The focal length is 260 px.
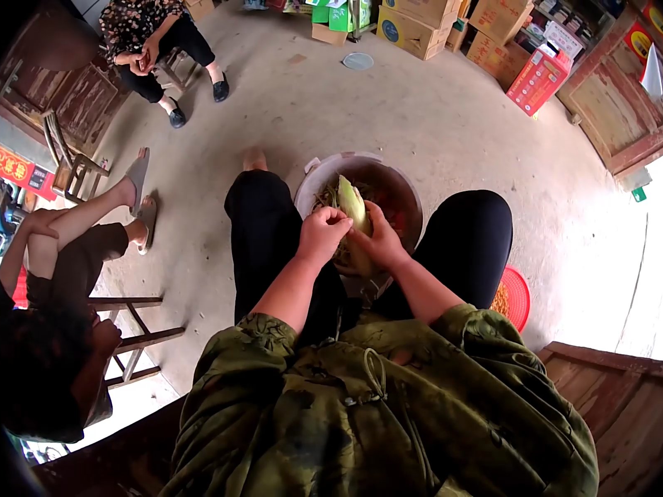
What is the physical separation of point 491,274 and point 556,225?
951 mm

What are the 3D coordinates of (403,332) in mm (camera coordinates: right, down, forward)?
(100, 120, 337)

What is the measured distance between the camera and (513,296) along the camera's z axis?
32.12 inches

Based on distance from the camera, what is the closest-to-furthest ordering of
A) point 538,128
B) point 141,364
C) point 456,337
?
1. point 456,337
2. point 141,364
3. point 538,128

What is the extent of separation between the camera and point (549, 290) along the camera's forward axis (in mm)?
878

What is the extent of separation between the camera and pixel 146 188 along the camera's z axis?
1.01 m

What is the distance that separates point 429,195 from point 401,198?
0.32 m

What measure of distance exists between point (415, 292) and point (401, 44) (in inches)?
54.97

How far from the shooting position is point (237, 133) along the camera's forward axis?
1.02 m

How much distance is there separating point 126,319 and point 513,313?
1.77m

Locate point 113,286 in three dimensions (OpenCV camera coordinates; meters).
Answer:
(-1.142, 0.206, 0.959)

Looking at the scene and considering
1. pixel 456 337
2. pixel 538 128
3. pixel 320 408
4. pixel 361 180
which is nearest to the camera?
pixel 320 408

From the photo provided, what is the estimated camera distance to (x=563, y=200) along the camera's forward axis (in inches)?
37.31

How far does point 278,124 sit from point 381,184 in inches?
23.18

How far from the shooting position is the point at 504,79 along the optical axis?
0.99 meters

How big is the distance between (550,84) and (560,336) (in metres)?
1.31

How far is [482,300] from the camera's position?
0.46 metres

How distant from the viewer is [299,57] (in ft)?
3.60

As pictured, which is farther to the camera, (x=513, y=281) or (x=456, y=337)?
(x=513, y=281)

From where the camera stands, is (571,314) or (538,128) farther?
(538,128)

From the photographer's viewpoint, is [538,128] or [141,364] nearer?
[141,364]

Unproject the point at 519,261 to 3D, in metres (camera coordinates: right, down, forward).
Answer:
(0.816, 0.063, 0.892)

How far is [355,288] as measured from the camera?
887 millimetres
